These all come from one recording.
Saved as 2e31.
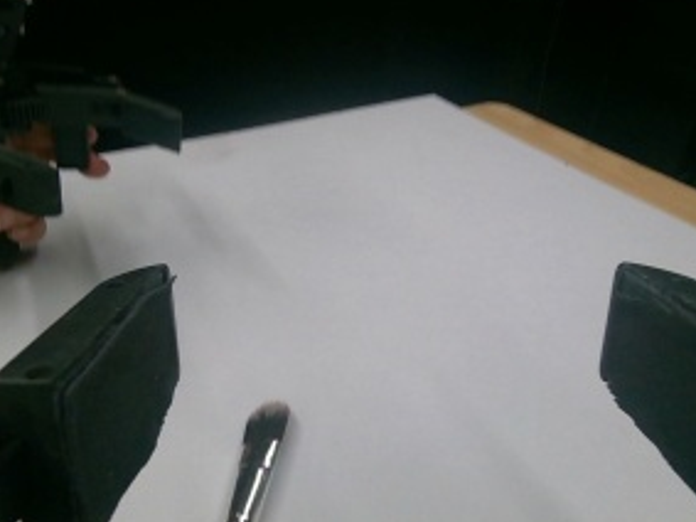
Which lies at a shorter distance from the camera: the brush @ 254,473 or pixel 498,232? The brush @ 254,473
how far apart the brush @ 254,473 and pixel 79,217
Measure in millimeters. Around 252 millimeters
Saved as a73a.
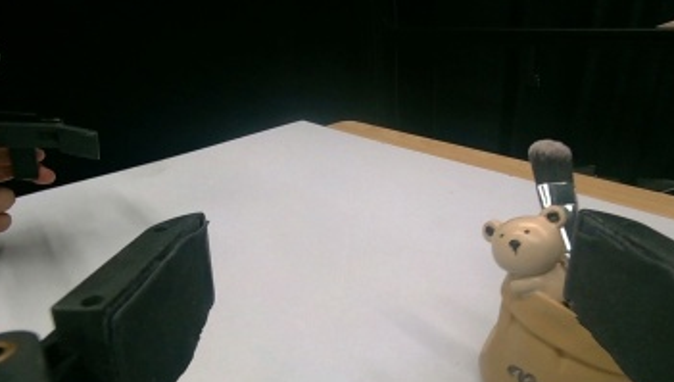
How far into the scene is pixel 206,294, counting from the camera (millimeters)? Around 90 millimeters
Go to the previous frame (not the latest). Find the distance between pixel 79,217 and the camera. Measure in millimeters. Around 380 millimeters
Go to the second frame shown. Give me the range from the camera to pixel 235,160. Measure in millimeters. Around 576 millimeters
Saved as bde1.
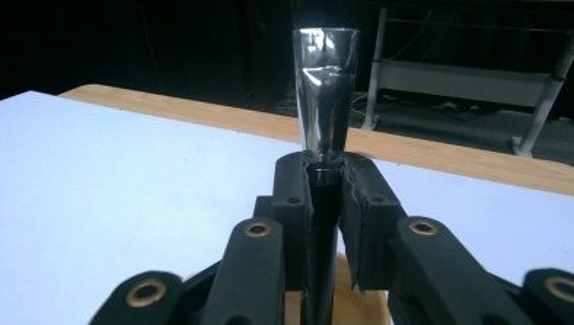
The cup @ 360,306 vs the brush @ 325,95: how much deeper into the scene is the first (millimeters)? Around 71 millimeters
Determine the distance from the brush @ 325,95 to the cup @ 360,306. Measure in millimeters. Around 114 millimeters
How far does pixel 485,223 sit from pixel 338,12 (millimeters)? Around 272 millimeters
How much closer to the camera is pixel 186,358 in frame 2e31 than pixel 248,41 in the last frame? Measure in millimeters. 1222 millimeters
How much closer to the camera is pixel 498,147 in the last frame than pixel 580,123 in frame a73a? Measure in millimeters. 280 millimeters
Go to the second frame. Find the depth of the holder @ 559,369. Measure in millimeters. Around 160 millimeters
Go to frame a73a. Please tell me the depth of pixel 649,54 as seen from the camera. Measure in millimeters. Around 1632 millimeters
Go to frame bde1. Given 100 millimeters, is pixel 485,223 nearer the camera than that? Nope
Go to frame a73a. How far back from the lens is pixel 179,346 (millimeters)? Around 78 millimeters
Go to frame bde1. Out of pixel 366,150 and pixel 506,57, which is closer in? Pixel 366,150
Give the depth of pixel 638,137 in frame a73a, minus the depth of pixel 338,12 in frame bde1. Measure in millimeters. 1671 millimeters
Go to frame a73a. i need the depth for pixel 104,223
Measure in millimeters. Around 430 millimeters
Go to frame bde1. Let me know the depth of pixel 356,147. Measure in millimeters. Around 398 millimeters
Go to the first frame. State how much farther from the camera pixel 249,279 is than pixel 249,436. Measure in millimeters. Around 97 millimeters
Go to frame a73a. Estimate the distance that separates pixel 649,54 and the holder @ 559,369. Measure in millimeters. Around 1977 millimeters
